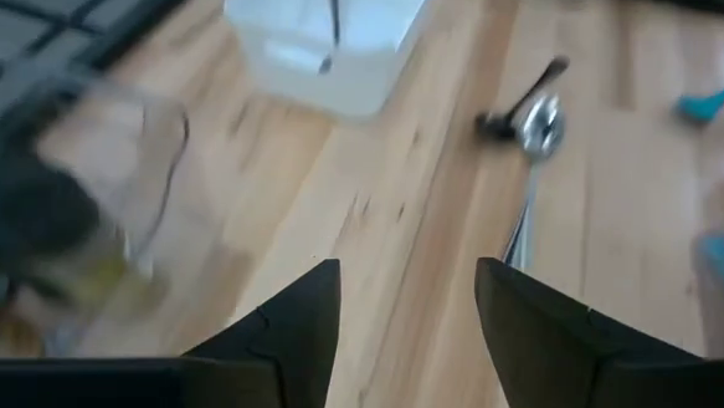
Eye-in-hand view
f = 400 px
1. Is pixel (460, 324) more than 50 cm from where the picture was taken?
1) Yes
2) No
2
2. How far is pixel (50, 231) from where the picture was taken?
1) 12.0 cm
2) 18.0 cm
2
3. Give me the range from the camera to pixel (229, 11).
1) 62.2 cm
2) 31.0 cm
2
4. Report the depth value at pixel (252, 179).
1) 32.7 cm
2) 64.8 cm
1
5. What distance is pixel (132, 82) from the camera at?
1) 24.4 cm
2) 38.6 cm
2
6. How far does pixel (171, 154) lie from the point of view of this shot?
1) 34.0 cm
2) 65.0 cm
1
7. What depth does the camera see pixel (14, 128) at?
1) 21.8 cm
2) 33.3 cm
2
